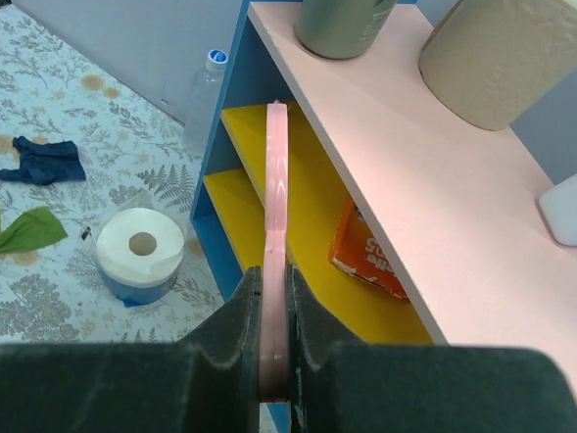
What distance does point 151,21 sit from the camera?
0.64 meters

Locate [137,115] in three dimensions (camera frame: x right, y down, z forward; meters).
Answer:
(-0.286, -0.192, 0.725)

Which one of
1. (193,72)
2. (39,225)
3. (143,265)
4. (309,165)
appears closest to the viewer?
(309,165)

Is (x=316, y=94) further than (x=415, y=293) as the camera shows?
Yes

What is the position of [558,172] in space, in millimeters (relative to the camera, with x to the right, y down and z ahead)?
(343, -55, 493)

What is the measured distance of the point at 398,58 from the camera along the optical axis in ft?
1.17

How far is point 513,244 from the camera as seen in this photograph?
0.29m

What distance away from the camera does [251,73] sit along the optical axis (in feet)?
1.31

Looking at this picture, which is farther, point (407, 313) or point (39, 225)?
point (39, 225)

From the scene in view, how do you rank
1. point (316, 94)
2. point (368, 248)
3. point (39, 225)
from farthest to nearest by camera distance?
point (39, 225) > point (368, 248) > point (316, 94)

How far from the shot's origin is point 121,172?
0.66 m

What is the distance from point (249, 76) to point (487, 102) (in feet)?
0.74

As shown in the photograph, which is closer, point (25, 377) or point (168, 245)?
point (25, 377)

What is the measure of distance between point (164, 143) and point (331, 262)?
18.48 inches

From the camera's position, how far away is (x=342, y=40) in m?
0.30

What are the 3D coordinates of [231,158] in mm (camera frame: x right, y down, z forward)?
(-78, -79, 528)

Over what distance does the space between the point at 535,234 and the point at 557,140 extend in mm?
253

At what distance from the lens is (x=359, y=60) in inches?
13.15

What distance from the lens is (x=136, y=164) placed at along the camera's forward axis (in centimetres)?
67.5

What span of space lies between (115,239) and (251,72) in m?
0.28

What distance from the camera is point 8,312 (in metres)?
0.50

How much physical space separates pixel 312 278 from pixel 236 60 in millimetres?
222

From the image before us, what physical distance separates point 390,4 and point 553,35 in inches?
4.51
